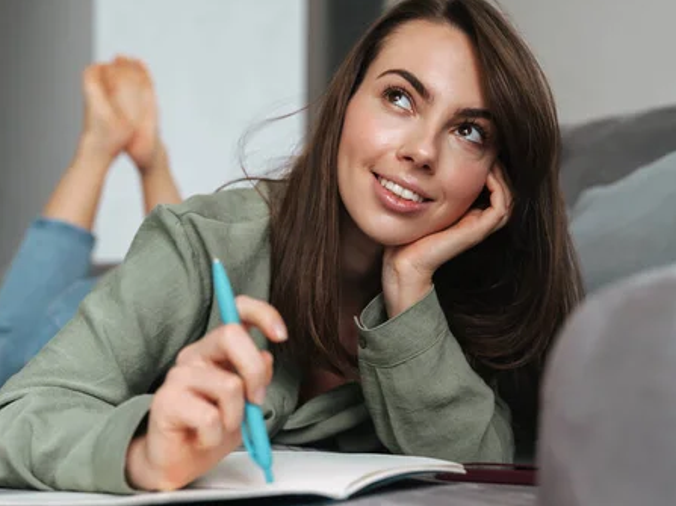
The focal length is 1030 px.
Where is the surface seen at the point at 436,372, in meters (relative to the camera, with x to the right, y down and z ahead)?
(0.10, 0.12, 1.05)

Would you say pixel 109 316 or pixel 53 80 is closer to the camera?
pixel 109 316

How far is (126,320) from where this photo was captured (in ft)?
3.13

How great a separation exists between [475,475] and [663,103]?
159 centimetres

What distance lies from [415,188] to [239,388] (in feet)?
1.51

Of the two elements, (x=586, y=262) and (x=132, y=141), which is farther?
(x=132, y=141)

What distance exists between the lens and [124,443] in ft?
2.31

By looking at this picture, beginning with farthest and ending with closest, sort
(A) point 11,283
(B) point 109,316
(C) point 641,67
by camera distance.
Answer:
1. (C) point 641,67
2. (A) point 11,283
3. (B) point 109,316

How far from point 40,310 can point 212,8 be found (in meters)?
1.63

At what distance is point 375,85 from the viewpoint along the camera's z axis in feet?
3.63

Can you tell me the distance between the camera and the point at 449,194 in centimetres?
109

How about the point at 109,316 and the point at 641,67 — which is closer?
the point at 109,316

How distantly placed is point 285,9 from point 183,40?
0.37m

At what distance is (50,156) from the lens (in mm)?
3640

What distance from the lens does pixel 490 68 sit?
1.07m

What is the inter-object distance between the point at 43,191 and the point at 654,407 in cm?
351

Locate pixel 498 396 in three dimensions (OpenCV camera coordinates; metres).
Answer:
(0.19, 0.17, 1.24)

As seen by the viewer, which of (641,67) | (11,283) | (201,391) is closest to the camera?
(201,391)

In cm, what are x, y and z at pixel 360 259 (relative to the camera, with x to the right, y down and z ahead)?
(3, 1, 121)

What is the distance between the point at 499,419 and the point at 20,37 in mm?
3260

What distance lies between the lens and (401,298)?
106 centimetres

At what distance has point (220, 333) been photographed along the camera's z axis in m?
0.67

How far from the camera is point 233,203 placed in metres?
1.15
